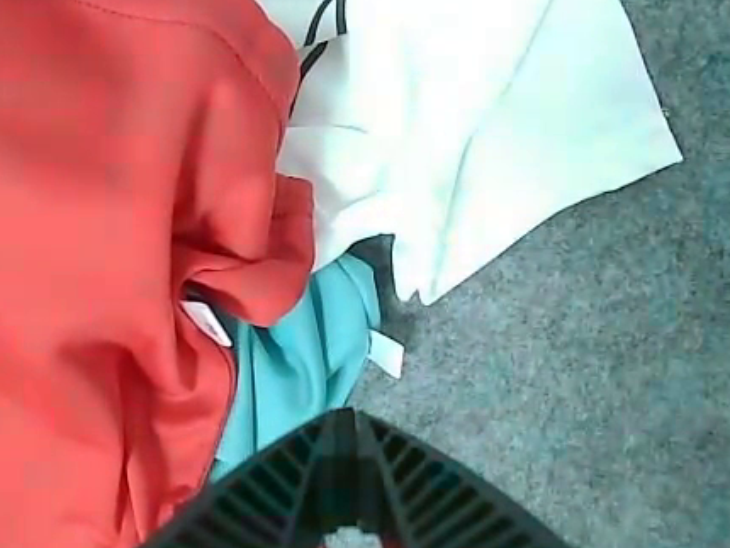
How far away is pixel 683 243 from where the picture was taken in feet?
0.805

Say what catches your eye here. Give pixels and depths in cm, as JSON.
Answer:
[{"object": "red shirt", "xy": [12, 197], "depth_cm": 17.6}]

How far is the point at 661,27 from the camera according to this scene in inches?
9.52

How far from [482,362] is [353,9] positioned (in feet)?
0.386

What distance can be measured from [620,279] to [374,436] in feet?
0.501

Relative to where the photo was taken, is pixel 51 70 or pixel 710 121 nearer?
pixel 51 70

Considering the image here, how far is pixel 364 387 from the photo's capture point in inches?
10.05

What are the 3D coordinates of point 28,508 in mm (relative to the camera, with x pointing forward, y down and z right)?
(233, 70, -101)

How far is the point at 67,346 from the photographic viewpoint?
7.46 inches

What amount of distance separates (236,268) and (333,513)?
9.3cm

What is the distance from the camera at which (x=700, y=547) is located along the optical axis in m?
0.252

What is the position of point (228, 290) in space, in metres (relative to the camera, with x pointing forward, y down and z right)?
(0.200, 0.004, -0.035)

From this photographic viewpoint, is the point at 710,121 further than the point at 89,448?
Yes

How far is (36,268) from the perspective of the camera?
180mm

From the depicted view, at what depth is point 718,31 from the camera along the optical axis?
0.790 feet

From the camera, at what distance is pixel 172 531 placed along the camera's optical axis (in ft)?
0.316

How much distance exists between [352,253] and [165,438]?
8.1cm

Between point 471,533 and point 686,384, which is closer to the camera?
point 471,533
